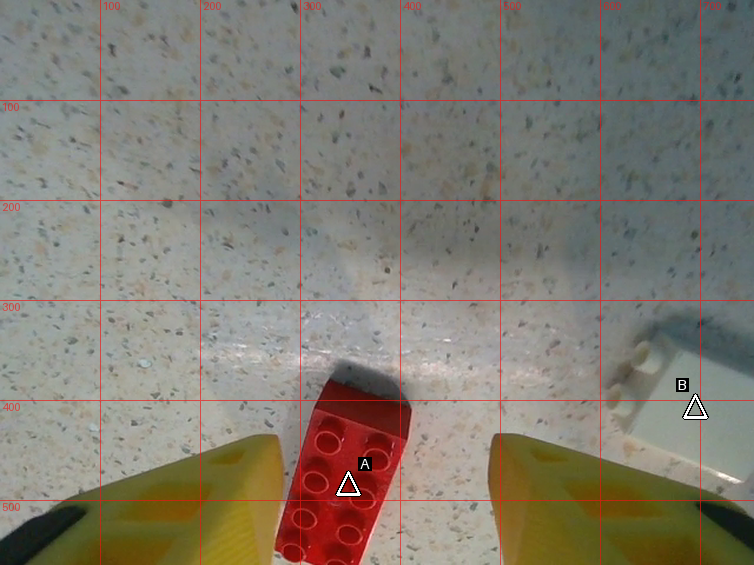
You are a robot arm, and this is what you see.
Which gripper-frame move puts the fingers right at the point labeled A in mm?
12mm to the left, 53mm down, 39mm forward
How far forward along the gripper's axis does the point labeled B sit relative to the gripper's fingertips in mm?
About 35mm
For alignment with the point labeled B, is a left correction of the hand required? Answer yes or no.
No
